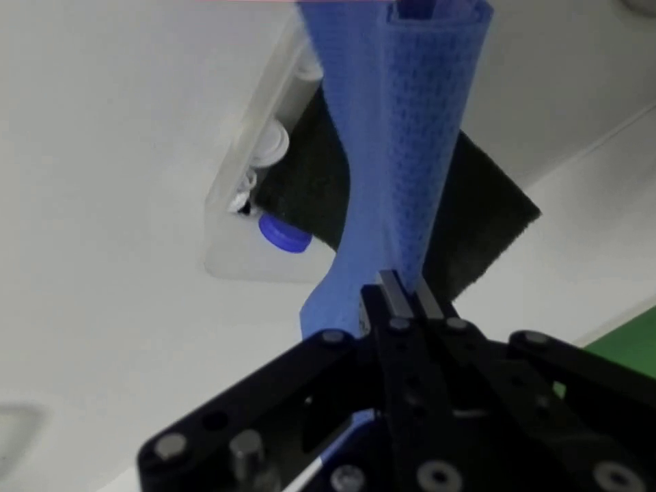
**Which is the more distant of the blue paper at [417, 124] and the spot at [234, 380]?**
the spot at [234, 380]

**Depth of the spot at [180, 345] from the viewer, in cm? A rough figure will do.**
45 cm

**How far away does the spot at [260, 313] sit from the point where this was shot, in cm? A rough figure will do.**
46 cm

**Give the depth of the spot at [11, 461] relative to the camera. Use cm. A rough figure will do.**
48 cm

**depth from camera for the spot at [461, 424]
Use cm. A rough figure will do.**
9 cm

